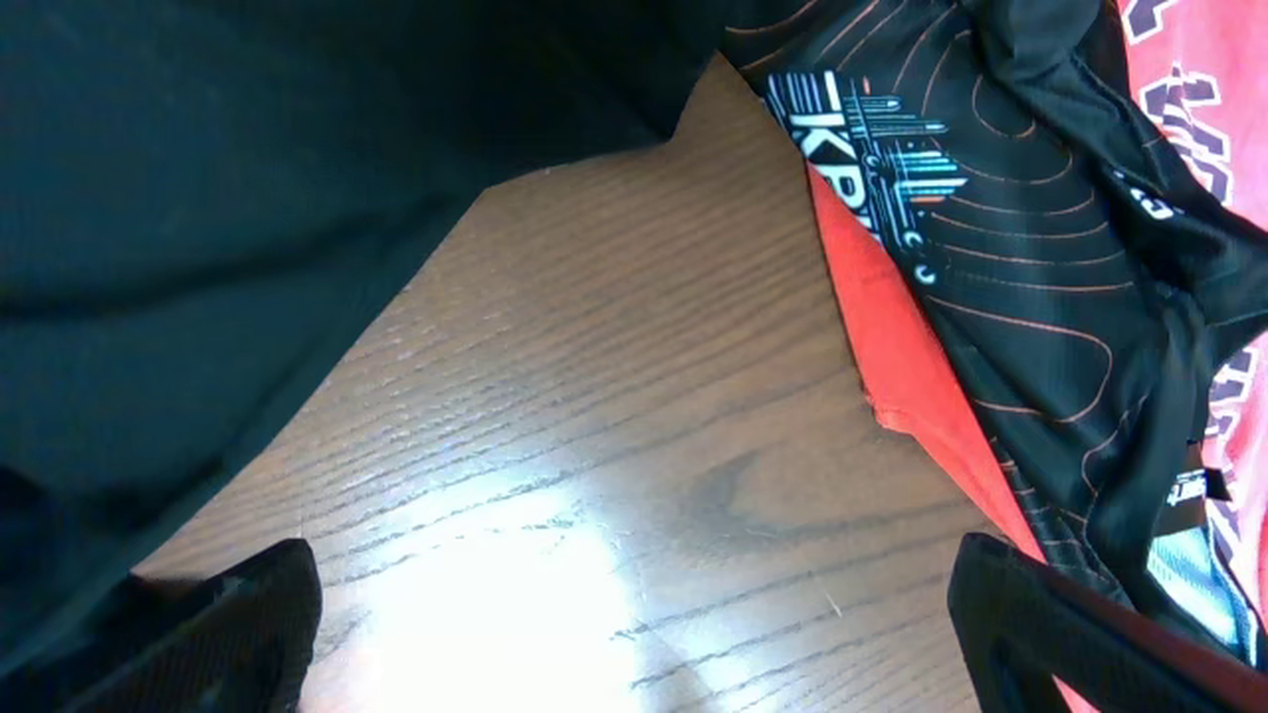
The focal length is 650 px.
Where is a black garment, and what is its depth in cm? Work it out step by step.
Position in the image: (1084, 270)
Edges: (945, 349), (1199, 187)
Span in pixels = sqrt((1199 - 945)**2 + (349 - 187)**2) = 301 px
Physical span ~ 10.0 cm
Distance = focal length * physical span / span in pixels = 650 * 10.0 / 301 = 21.6 cm
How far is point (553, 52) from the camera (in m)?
0.218
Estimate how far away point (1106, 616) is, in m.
0.069
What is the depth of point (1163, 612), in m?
0.230
